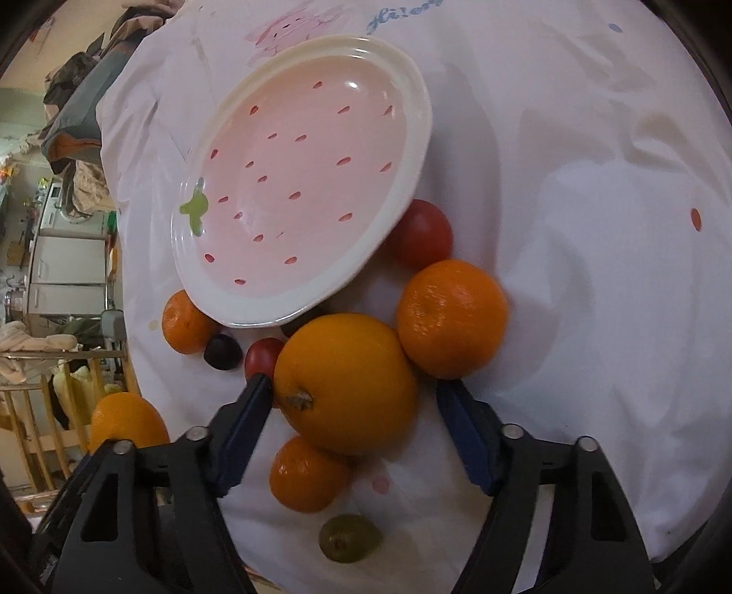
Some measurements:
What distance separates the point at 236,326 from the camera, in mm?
I'd say 135 mm.
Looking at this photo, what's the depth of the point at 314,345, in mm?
The point at 314,345 sits about 101 mm away.
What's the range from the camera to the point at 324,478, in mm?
Maybe 110 mm.
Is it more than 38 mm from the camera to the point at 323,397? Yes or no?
yes
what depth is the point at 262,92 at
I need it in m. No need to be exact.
0.16 m, roughly.
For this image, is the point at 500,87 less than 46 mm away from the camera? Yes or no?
no
